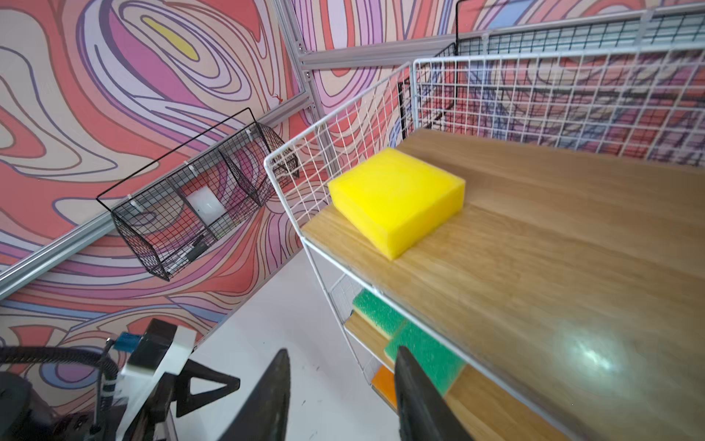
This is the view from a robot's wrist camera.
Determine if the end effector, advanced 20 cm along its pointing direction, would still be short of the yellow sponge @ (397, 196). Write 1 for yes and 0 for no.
0
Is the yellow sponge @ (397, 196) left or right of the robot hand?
Right
